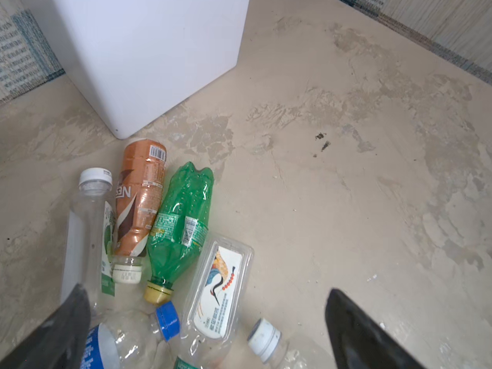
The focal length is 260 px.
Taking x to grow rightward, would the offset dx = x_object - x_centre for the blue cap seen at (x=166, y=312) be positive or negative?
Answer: Negative.
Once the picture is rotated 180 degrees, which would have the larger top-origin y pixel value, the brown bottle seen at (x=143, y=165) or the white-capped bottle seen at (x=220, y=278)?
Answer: The brown bottle.
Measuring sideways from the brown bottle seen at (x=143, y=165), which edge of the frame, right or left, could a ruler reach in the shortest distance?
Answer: Left.
